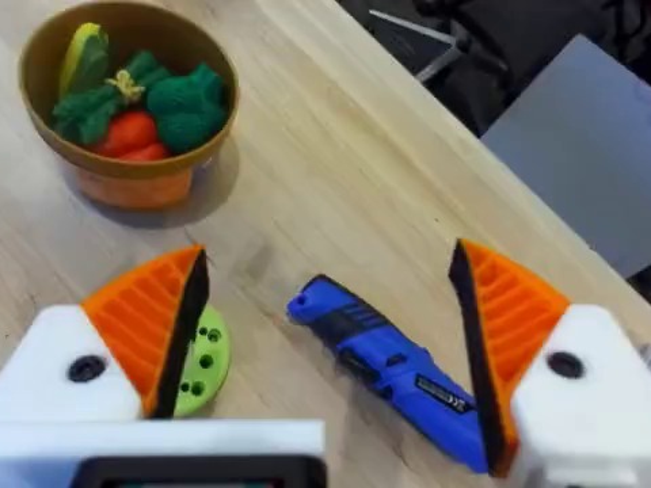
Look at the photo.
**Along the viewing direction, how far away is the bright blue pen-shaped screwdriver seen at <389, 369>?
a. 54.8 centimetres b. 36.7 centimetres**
b

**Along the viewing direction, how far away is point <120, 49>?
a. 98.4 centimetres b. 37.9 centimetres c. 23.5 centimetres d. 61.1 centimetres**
b

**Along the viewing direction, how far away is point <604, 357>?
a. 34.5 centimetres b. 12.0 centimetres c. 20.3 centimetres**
b

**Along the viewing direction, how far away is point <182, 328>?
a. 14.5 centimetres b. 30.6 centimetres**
a

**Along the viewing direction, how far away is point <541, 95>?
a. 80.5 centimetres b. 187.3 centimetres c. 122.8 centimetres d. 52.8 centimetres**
c

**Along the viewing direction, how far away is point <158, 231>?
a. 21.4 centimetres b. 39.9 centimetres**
b

